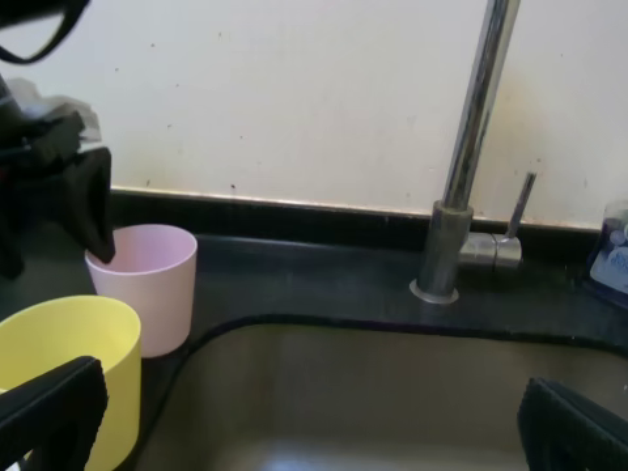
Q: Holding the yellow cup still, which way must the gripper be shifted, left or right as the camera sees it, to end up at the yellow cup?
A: left
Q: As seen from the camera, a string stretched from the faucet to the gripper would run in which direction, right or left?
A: left
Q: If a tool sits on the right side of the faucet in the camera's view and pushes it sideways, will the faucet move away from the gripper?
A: no
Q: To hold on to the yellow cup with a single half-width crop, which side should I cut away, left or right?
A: right
